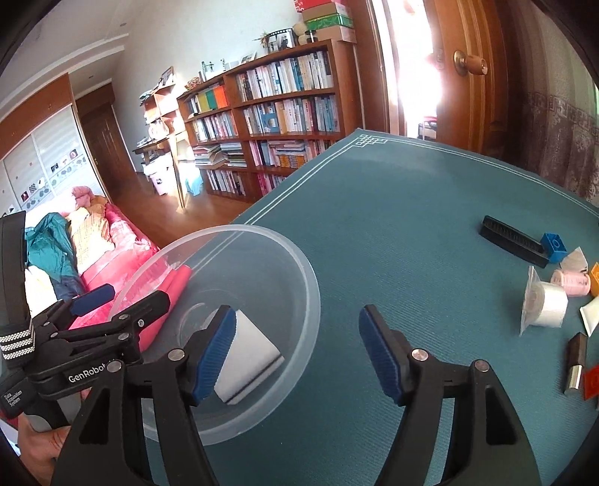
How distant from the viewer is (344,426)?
4.58 inches

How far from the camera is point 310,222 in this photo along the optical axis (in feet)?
0.926

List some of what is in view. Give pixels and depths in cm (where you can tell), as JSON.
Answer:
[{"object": "blue brick", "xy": [554, 246]}, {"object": "pink roll", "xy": [571, 282]}, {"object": "pink foam tube", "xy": [180, 281], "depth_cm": 22.5}, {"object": "white tube", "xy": [592, 312]}, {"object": "black comb", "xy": [513, 241]}, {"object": "white tape roll", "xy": [549, 305]}]

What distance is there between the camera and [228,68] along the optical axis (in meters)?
1.301

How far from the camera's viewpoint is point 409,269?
0.653 ft

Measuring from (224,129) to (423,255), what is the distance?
5.908ft

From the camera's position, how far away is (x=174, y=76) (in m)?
1.654

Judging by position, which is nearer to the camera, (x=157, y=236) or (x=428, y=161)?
(x=428, y=161)

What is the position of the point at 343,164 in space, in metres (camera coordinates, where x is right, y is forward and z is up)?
(0.086, 0.389, 0.153)

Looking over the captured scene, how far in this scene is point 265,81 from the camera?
111.4cm

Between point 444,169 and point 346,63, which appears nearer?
point 444,169

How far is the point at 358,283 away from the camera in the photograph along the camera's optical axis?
20.1 centimetres

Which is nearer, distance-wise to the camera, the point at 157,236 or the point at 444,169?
the point at 444,169

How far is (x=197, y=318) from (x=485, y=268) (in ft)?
0.965

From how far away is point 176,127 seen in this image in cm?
197.7

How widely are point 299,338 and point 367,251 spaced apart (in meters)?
0.125

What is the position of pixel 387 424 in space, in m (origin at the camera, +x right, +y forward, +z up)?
(0.061, 0.110, -0.116)

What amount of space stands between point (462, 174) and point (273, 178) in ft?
4.645
